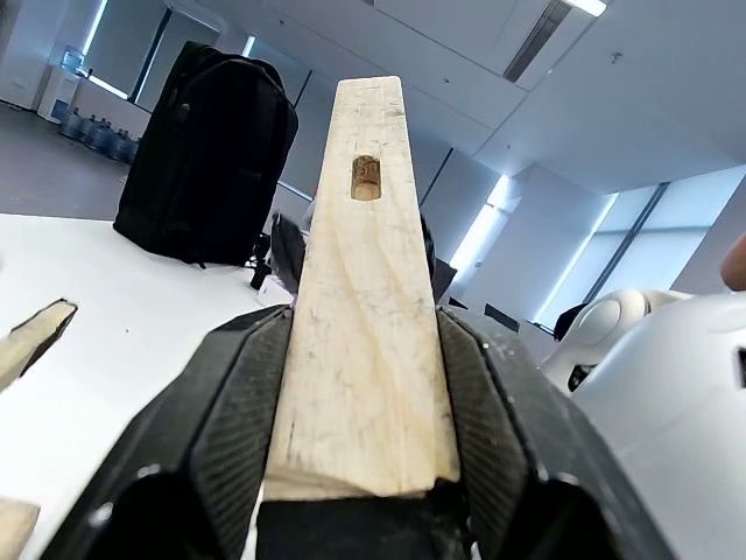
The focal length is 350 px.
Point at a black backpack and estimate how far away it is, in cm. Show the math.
Position in the image: (195, 203)
Edge pixels: (176, 257), (245, 58)
Span in the image = sqrt((245 - 176)**2 + (257 - 58)**2) = 211 px
Real span ~ 40.2 cm
Distance = focal length * real span / span in the image = 350 * 40.2 / 211 = 66.7 cm
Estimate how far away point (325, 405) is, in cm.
7.8
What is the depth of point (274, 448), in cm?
7.4
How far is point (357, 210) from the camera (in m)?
0.119
